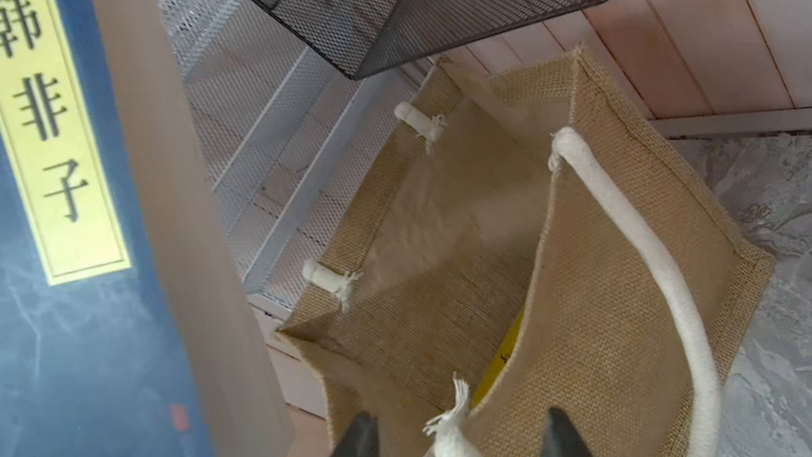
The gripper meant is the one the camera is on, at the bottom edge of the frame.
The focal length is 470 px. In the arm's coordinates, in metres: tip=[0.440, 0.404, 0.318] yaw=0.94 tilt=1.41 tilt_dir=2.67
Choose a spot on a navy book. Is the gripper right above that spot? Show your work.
Navy book: pixel (20, 407)
Where the gripper would land: below the picture
Gap right in the picture ~ -0.119 m
Gap up in the picture ~ 0.022 m
Picture right, in the arm's axes = (cos(yaw), sin(yaw)) = (cos(0.94), sin(0.94)) = (0.590, 0.808)
Picture up, in the arm's axes = (-sin(yaw), cos(yaw)) = (-0.808, 0.590)
Move = gap right * picture right + gap up * picture up = -0.119 * (0.590, 0.808) + 0.022 * (-0.808, 0.590) = (-0.088, -0.083) m
Goal = tip + move = (0.440, 0.404) + (-0.088, -0.083) = (0.352, 0.321) m
Length of the move = sqrt((-0.088)**2 + (-0.083)**2) = 0.121 m
Lined up (within 0.02 m)? 0.121 >= 0.02, so no
